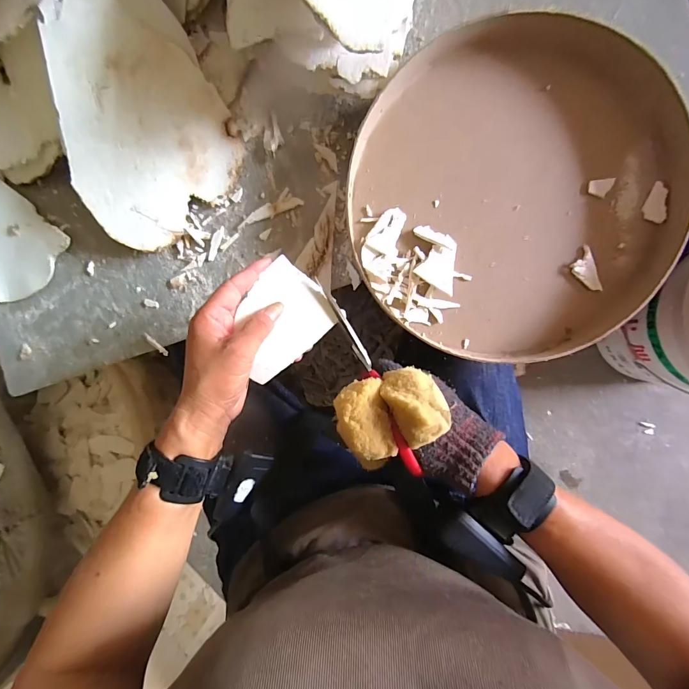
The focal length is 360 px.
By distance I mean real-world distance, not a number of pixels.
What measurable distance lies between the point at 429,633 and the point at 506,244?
1.103 ft

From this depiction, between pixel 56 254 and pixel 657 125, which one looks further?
pixel 56 254

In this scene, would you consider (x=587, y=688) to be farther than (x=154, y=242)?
No

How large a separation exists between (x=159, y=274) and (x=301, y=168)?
0.199 m

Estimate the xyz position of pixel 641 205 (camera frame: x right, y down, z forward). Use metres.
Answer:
(0.289, -0.135, 0.357)

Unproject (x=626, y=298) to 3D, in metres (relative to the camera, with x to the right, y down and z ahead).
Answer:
(0.270, -0.043, 0.350)

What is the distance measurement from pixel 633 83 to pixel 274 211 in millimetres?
357

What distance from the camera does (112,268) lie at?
0.422 meters

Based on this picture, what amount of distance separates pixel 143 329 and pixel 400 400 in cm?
32.1

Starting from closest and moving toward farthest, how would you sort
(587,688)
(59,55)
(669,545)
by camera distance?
(587,688), (59,55), (669,545)

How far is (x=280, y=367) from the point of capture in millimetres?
323

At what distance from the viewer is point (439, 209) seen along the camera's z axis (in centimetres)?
37.7

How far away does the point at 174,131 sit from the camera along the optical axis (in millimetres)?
377

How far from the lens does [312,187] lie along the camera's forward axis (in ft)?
1.301

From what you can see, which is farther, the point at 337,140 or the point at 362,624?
the point at 337,140

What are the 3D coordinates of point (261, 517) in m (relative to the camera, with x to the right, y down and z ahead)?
(-0.083, 0.174, 0.361)

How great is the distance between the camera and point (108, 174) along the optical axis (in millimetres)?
374

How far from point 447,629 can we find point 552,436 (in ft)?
2.575

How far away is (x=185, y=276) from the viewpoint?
0.411 m

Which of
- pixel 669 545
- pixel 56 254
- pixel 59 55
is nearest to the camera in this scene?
pixel 59 55

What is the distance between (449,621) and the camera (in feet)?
0.633

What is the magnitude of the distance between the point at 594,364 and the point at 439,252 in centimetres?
66.8

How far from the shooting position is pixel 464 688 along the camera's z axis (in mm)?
164
